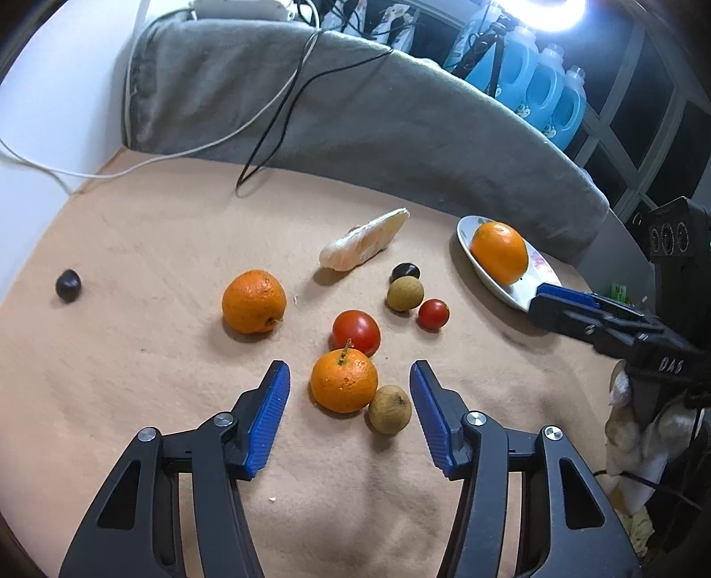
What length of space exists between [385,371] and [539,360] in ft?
0.608

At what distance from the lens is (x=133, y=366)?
118 millimetres

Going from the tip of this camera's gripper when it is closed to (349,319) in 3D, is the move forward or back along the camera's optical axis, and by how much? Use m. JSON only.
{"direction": "forward", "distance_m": 0.036}

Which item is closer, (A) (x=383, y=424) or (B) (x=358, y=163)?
(A) (x=383, y=424)

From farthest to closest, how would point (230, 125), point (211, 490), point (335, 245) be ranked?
point (230, 125) > point (335, 245) > point (211, 490)

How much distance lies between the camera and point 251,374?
0.146m

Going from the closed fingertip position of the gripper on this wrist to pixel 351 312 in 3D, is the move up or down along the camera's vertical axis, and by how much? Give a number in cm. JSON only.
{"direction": "up", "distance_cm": 2.5}

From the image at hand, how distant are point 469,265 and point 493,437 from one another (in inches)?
10.71

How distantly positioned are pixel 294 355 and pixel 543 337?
0.280 m

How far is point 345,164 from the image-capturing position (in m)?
0.316

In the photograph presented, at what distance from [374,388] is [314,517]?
0.257ft

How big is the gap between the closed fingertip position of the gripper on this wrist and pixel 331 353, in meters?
0.019

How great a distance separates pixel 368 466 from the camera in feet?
0.425

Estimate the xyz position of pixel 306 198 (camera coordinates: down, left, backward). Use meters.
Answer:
(-0.107, 0.048, -0.282)

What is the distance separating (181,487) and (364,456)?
10.0cm

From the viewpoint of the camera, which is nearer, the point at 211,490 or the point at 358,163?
the point at 211,490

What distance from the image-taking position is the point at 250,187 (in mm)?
264

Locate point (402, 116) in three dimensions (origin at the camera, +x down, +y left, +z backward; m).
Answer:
(-0.210, -0.061, -0.267)

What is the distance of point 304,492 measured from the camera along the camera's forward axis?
0.362 ft

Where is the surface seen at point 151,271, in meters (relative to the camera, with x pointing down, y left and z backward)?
(-0.018, 0.147, -0.163)

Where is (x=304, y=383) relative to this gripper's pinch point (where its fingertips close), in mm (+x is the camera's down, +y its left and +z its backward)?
(16, 27, -23)

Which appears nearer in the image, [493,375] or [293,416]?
[293,416]

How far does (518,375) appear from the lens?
0.692 feet

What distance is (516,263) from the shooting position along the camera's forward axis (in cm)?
25.5

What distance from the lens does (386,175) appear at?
33.2 cm

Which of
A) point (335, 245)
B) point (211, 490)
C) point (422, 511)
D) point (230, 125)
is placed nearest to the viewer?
point (211, 490)

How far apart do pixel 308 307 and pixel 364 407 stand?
0.082 metres
